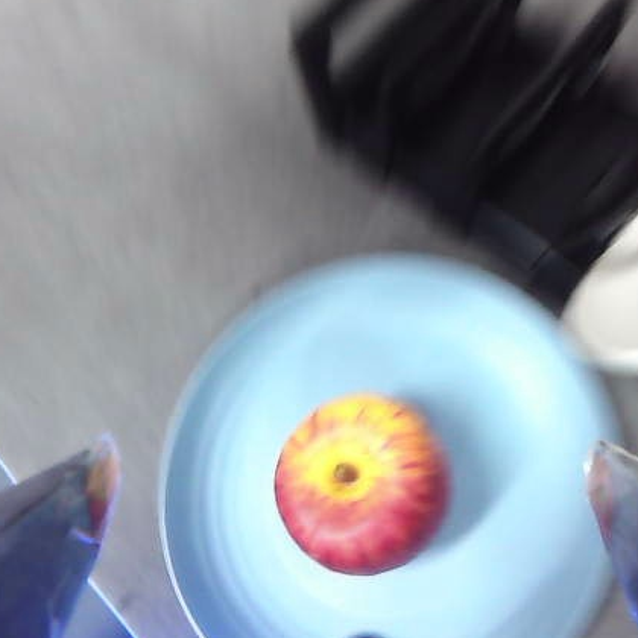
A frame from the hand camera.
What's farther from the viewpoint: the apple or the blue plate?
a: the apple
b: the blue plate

b

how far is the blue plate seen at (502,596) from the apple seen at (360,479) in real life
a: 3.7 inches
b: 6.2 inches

a

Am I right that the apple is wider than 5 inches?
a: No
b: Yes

a

